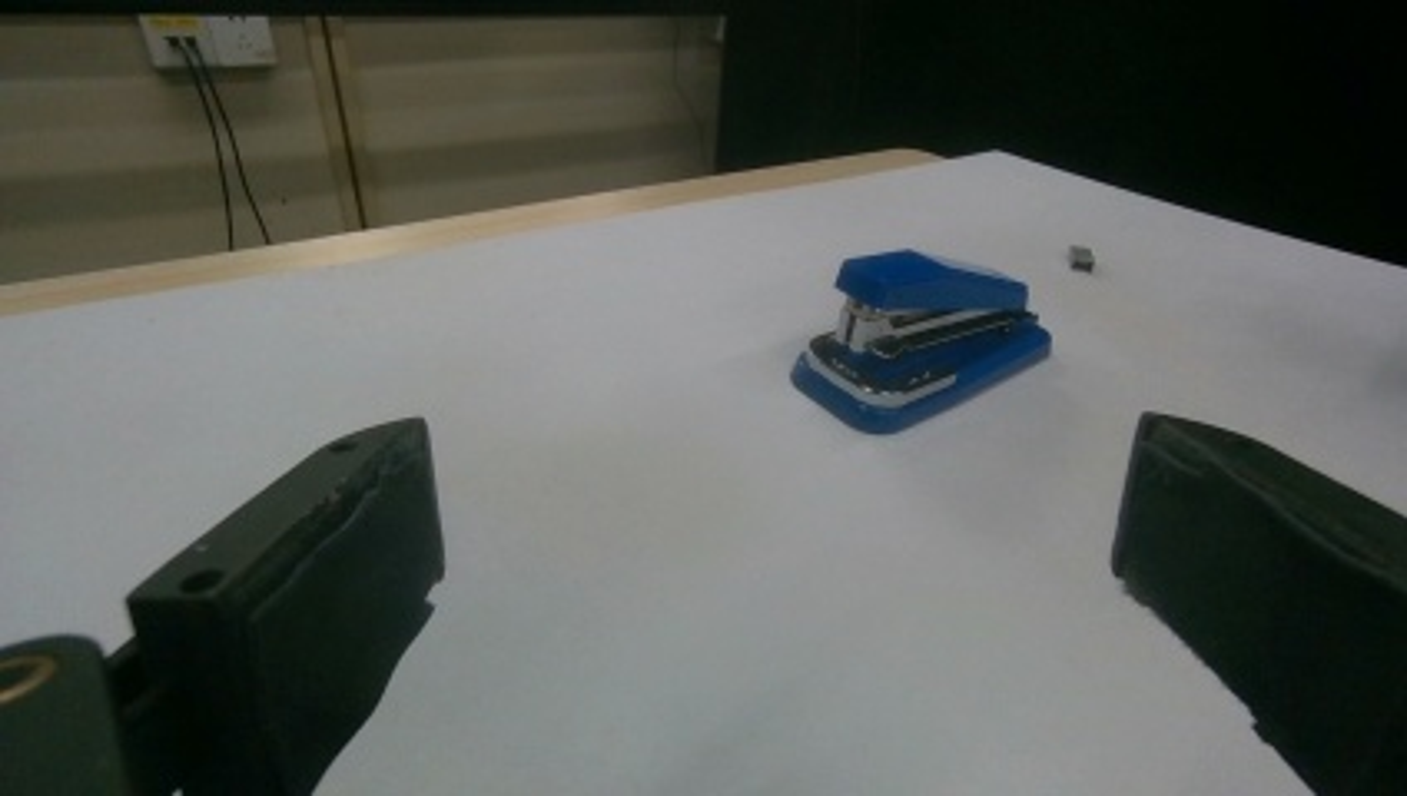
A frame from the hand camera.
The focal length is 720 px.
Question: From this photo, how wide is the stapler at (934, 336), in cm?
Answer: roughly 7.1cm

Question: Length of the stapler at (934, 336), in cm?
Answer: roughly 10.7cm

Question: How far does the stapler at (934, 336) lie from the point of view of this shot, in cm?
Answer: roughly 30.9cm

